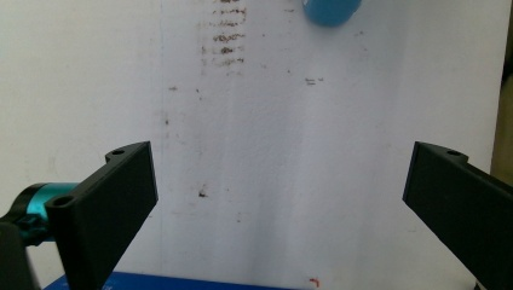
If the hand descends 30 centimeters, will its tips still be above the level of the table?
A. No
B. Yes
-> A
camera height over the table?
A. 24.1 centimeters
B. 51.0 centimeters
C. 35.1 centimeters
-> A
